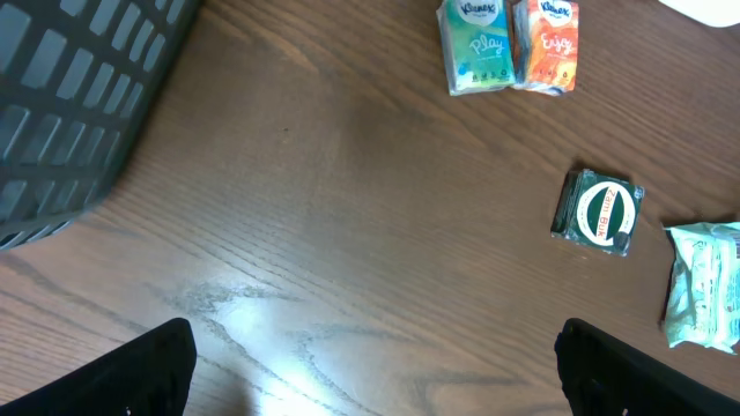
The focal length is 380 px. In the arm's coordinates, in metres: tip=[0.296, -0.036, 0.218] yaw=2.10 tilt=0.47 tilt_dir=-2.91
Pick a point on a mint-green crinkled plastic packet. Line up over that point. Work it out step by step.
Mint-green crinkled plastic packet: at (702, 311)
Going straight down, the gripper lands at: (332, 245)
Gap right in the image ≈ 0.347 m
Gap up in the image ≈ -0.062 m
Image right, in the arm's axes = (cos(yaw), sin(yaw)) = (cos(2.10), sin(2.10)) = (-0.505, 0.863)
Image up, in the arm's axes = (-sin(yaw), cos(yaw)) = (-0.863, -0.505)
Move = gap right * image right + gap up * image up = 0.347 * (-0.505, 0.863) + (-0.062) * (-0.863, -0.505) = (-0.122, 0.331) m
Target = tip + move = (0.296, -0.036) + (-0.122, 0.331) = (0.174, 0.295) m
Length of the move = sqrt((-0.122)^2 + 0.331^2) = 0.353 m
Lined up before the move (within 0.02 m)? 0.353 >= 0.02, so no
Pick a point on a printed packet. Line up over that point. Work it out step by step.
Printed packet: at (546, 17)
Going straight down, the gripper lands at: (332, 245)
Gap right in the image ≈ 0.168 m
Gap up in the image ≈ 0.189 m
Image right, in the arm's axes = (cos(yaw), sin(yaw)) = (cos(2.10), sin(2.10)) = (-0.505, 0.863)
Image up, in the arm's axes = (-sin(yaw), cos(yaw)) = (-0.863, -0.505)
Move = gap right * image right + gap up * image up = 0.168 * (-0.505, 0.863) + 0.189 * (-0.863, -0.505) = (-0.248, 0.050) m
Target = tip + move = (0.296, -0.036) + (-0.248, 0.050) = (0.048, 0.014) m
Length of the move = sqrt((-0.248)^2 + 0.050^2) = 0.253 m
Lined up before the move (within 0.02 m)? 0.253 >= 0.02, so no
